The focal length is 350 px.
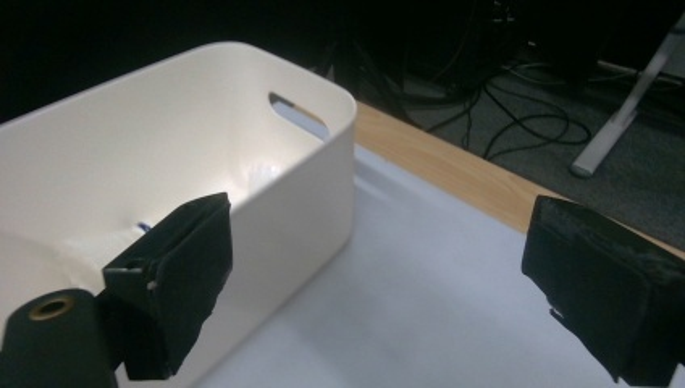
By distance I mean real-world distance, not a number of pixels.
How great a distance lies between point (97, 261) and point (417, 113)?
4.513 ft

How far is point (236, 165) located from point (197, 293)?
0.339 m

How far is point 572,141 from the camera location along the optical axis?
1.339 meters

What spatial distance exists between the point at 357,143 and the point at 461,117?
1143 millimetres

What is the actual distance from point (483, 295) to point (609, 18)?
4.431 feet

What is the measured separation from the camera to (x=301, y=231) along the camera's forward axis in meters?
0.251

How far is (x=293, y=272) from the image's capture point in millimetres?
274

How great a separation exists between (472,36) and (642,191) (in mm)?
784

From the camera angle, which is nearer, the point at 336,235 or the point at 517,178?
the point at 336,235

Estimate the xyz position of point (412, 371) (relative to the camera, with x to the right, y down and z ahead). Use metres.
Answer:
(0.053, 0.133, 0.261)

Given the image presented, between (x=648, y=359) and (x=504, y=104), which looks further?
(x=504, y=104)

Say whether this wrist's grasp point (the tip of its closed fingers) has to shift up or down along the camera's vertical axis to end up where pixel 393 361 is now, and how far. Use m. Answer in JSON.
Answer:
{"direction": "down", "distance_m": 0.121}

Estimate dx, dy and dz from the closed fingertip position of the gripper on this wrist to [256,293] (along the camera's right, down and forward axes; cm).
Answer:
(-6.9, 6.4, 13.5)

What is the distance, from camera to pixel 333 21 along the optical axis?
4.459 ft

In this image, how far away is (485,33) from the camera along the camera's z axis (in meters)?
1.430

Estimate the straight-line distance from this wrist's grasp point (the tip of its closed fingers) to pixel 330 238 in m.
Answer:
0.186

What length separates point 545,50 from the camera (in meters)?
1.688

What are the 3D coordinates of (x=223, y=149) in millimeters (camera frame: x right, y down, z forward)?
(-129, -48, 382)

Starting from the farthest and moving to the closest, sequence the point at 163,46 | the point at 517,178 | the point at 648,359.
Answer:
the point at 163,46 → the point at 517,178 → the point at 648,359

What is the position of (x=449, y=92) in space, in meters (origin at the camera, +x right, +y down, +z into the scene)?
(0.485, -0.451, 1.575)

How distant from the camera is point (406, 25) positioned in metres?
1.263

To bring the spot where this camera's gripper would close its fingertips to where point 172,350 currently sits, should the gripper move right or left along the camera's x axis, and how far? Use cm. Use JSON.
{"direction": "left", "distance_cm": 4.1}

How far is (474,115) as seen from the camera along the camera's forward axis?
1489 millimetres

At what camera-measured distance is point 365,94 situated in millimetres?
1578

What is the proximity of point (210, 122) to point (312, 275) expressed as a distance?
7.32 inches

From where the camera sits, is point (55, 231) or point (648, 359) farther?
point (55, 231)

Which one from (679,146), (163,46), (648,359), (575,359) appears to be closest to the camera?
(648,359)
